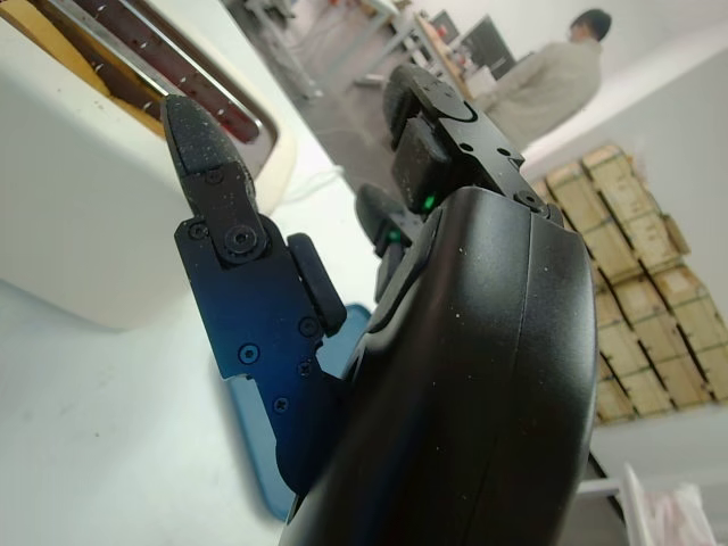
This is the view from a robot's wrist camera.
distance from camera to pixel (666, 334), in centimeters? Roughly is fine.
Around 281 centimeters.

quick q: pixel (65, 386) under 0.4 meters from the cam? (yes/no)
Yes

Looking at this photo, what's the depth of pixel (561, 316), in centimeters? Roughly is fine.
Approximately 6 centimeters.

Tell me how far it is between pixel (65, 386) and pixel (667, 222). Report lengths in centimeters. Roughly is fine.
About 368 centimeters.

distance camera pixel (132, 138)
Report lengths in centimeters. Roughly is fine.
It's about 14 centimeters away.

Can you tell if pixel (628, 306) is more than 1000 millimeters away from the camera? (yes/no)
Yes

